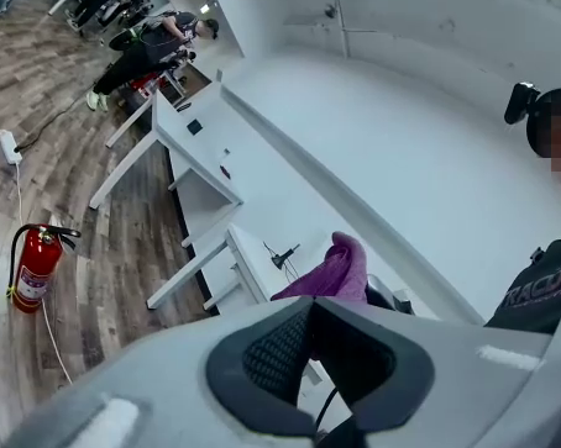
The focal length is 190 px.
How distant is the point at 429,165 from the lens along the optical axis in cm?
104.0

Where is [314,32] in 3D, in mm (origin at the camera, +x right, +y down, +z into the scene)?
(405, -2898, 1979)

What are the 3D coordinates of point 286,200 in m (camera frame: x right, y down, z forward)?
(0.044, -0.194, 1.536)

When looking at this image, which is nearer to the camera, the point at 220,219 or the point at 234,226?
the point at 234,226

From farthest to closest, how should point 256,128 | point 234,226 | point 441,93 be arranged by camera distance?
point 256,128, point 441,93, point 234,226

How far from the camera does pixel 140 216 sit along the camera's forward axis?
1442 millimetres

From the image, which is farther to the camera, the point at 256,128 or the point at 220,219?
the point at 256,128

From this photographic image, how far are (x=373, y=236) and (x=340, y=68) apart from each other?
2.168m

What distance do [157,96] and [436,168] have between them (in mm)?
2247

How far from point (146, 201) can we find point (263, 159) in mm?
1214

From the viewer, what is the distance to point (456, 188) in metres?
0.914

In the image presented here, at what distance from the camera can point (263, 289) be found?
2.423 feet

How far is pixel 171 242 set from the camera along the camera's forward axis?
5.305 ft

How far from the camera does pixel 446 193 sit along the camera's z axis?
3.074 feet

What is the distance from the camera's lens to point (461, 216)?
85.6cm

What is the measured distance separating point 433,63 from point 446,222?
164.0cm

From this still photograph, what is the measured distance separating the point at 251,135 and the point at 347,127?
44.91 inches

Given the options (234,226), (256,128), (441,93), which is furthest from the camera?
(256,128)

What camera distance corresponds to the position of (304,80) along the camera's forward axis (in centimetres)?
194.5

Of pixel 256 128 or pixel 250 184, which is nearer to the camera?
pixel 250 184

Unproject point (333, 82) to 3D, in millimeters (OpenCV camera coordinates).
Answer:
(563, -1645, 1751)

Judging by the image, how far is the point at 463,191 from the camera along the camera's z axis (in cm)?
88.5

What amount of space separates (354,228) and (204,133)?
241.2 cm
